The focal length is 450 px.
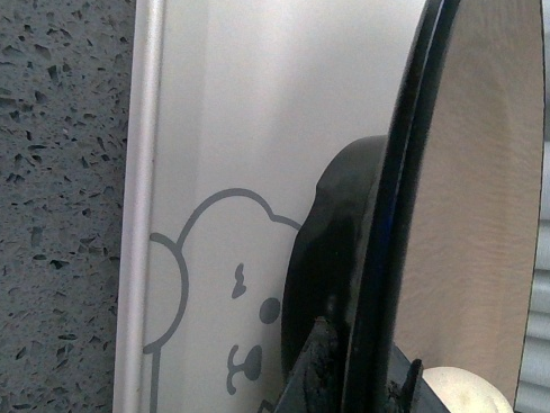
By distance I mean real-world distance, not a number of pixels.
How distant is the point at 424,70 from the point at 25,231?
0.083m

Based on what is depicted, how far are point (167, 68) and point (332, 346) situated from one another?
0.256ft

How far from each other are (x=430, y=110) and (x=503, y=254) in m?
0.177

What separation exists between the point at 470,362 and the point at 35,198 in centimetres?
19.4

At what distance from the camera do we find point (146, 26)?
0.104 metres

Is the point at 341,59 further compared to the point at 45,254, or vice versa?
the point at 341,59

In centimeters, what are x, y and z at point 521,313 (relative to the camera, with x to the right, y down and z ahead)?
(13.6, 5.9, 23.7)

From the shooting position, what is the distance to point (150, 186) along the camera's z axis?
4.12 inches

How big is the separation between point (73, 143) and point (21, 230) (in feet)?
0.071

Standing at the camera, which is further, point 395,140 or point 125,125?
point 125,125

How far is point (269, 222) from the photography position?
146 mm

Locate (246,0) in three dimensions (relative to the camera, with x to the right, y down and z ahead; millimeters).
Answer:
(-8, -61, 137)

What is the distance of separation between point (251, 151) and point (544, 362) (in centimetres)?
30.0

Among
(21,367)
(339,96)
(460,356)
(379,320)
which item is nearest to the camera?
(379,320)

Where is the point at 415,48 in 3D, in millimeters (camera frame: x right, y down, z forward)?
(22, -25, 70)

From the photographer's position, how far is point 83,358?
103mm

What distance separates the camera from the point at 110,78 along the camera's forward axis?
0.107m

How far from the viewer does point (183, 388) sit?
12.1cm

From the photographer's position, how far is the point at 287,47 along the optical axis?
152 millimetres

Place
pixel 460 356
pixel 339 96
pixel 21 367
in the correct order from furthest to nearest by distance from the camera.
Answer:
pixel 460 356, pixel 339 96, pixel 21 367

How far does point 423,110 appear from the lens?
0.067 meters

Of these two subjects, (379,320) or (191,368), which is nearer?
(379,320)

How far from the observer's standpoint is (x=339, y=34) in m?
0.176
